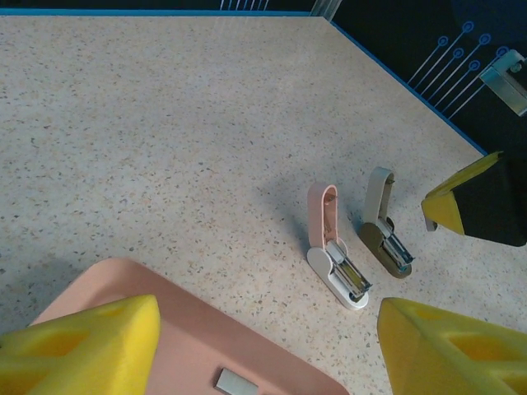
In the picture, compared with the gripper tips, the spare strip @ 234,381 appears lower.
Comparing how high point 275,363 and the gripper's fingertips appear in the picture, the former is lower.
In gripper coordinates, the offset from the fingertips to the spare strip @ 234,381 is 2.1cm to the left, 12.7cm down and 6.2cm forward.
